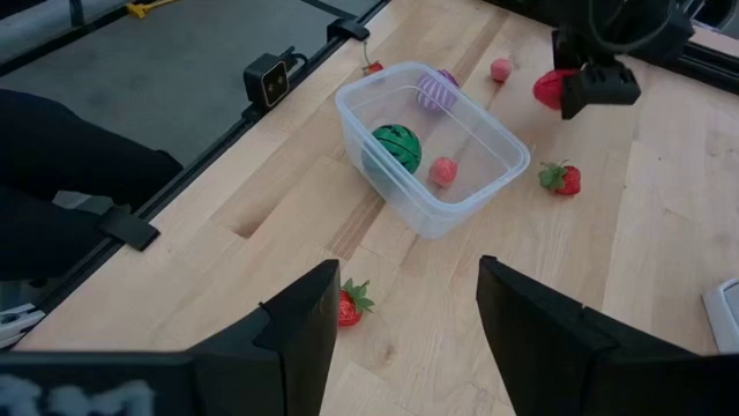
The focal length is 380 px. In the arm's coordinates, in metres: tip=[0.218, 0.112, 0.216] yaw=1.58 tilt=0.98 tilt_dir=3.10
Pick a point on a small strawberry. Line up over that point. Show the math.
Small strawberry: at (558, 177)
Spot straight below the gripper: (362, 396)
Offset right in the image ~ 0.214 m
Offset up in the image ~ 0.220 m
Image right, in the arm's axes = (cos(yaw), sin(yaw)) = (cos(1.58), sin(1.58)) = (-0.009, 1.000)
Image up, in the arm's axes = (-sin(yaw), cos(yaw)) = (-1.000, -0.009)
Move = offset right * image right + offset up * image up = 0.214 * (-0.009, 1.000) + 0.220 * (-1.000, -0.009) = (-0.222, 0.212) m
Goal = tip + move = (0.218, 0.112) + (-0.222, 0.212) = (-0.004, 0.324) m
Distance to move = sqrt((-0.222)**2 + 0.212**2) = 0.307 m
Lined up already (within 0.02 m)? 0.307 >= 0.02, so no
